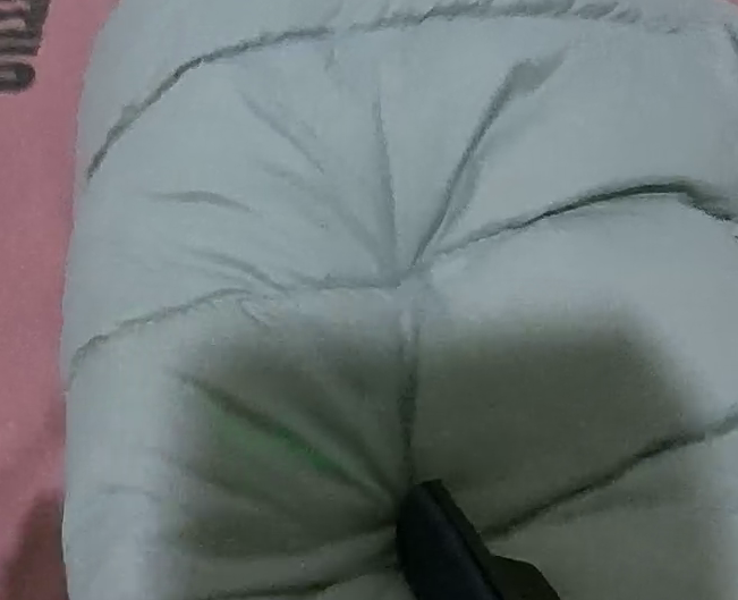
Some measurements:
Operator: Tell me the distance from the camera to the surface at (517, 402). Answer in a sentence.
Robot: Its depth is about 12.4 cm.
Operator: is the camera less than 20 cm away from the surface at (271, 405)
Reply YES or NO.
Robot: YES
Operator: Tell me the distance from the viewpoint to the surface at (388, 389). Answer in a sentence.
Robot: It's 12.0 cm away.
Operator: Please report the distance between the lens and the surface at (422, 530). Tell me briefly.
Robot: 11.0 cm or so.
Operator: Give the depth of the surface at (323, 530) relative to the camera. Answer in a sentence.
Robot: The depth is 10.9 cm.
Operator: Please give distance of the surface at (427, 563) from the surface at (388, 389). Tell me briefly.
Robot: Approximately 3.0 cm.
